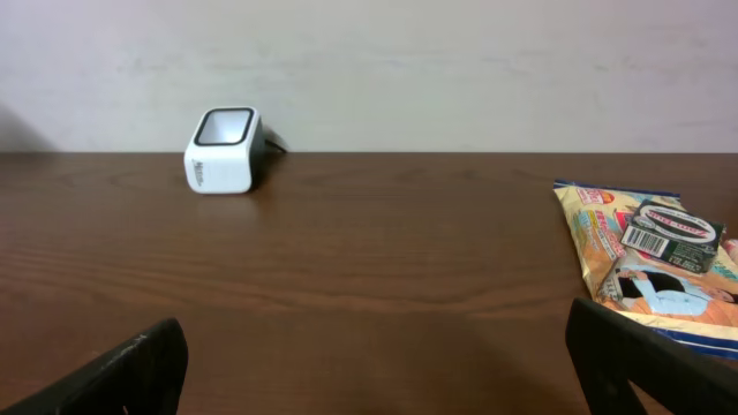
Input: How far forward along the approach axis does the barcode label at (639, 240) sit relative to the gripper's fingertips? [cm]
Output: Roughly 21.1 cm.
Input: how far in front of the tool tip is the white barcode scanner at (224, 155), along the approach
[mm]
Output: Estimated 395 mm.
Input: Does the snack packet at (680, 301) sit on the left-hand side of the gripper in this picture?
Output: No
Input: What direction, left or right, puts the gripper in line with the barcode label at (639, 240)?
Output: That's right.
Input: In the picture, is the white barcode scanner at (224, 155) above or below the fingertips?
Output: In the picture, the white barcode scanner at (224, 155) is above the fingertips.
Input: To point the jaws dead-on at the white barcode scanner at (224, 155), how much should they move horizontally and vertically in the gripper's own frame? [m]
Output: Go 0.186 m left and 0.070 m down.
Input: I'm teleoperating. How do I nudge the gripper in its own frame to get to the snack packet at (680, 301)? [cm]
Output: The gripper should go 23.6 cm right, 10.9 cm down and 15.3 cm forward.
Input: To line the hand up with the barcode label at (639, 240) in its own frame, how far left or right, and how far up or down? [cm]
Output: Shift 23.7 cm right and 9.0 cm down.
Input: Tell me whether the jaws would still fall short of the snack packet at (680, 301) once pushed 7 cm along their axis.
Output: Yes
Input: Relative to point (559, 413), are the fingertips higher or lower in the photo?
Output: The fingertips are higher in the photo.
